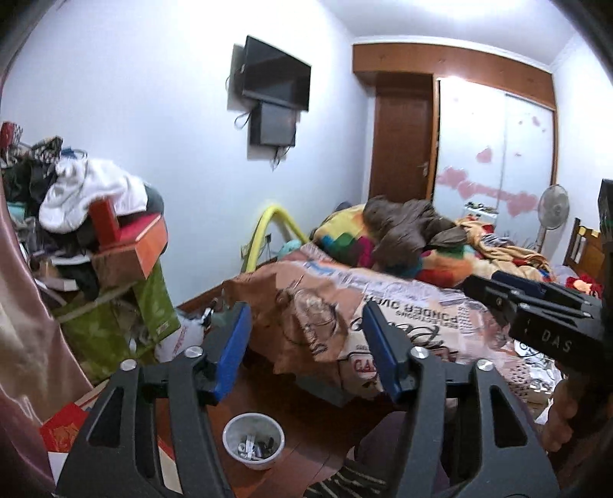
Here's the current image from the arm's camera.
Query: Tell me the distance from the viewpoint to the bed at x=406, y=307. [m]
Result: about 0.692 meters
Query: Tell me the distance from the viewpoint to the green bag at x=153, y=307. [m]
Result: about 0.619 meters
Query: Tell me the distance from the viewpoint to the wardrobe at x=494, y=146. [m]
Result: about 1.712 meters
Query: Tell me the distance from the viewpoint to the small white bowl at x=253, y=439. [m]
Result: about 0.610 meters
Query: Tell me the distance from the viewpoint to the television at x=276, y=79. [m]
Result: about 1.267 meters
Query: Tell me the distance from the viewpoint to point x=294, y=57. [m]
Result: about 1.318 meters
